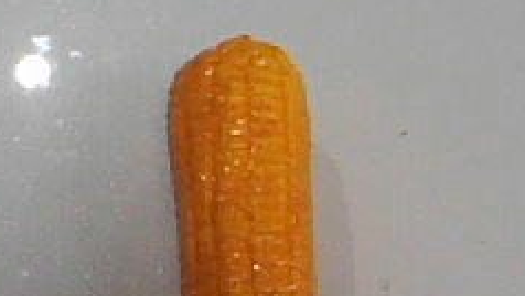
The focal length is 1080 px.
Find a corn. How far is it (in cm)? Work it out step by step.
Position in the image: (239, 127)
Edges: (181, 270), (311, 264)
Span in the image = √((311 − 181)² + (270 − 264)²) = 130 px
True span ≈ 3.7 cm
Depth = focal length × true span / span in the image = 1080 × 3.7 / 130 = 30.7 cm
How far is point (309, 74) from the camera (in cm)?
37.2
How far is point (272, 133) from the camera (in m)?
0.316
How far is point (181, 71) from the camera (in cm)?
33.8
